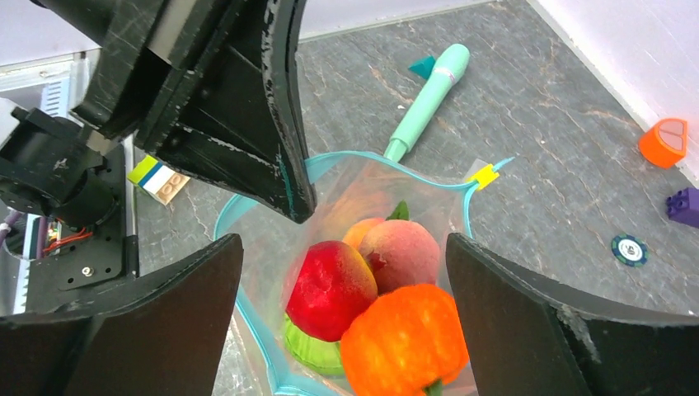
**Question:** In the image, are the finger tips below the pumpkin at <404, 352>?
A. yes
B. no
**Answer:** B

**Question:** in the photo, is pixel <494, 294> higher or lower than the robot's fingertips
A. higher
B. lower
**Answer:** B

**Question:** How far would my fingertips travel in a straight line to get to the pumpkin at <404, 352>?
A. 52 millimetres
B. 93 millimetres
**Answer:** B

